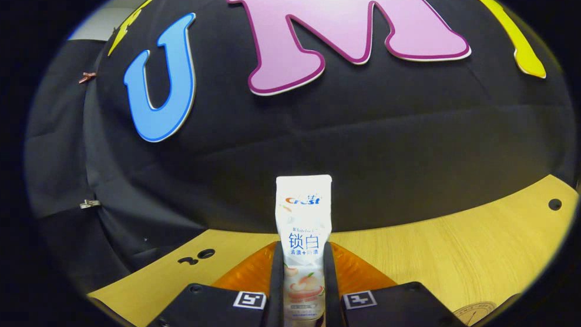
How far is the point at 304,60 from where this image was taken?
233mm

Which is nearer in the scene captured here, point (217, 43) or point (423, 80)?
point (423, 80)

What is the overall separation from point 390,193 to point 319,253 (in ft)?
0.798

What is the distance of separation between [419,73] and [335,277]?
0.955ft

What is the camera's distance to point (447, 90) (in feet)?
0.617

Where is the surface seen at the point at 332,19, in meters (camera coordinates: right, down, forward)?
(0.056, -0.240, 0.194)

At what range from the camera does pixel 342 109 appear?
0.258m

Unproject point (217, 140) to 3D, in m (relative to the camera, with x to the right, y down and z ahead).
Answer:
(-0.143, -0.049, 0.348)

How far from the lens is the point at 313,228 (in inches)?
5.12

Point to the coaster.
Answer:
(474, 312)

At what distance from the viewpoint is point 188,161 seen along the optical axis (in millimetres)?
403

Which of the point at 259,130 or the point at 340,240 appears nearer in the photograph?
the point at 259,130

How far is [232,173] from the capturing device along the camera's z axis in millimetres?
383

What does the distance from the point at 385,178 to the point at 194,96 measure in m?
0.391

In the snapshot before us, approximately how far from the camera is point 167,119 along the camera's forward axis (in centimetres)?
34.8

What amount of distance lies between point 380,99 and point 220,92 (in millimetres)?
265

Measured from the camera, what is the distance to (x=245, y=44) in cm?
24.7

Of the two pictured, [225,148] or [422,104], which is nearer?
[422,104]
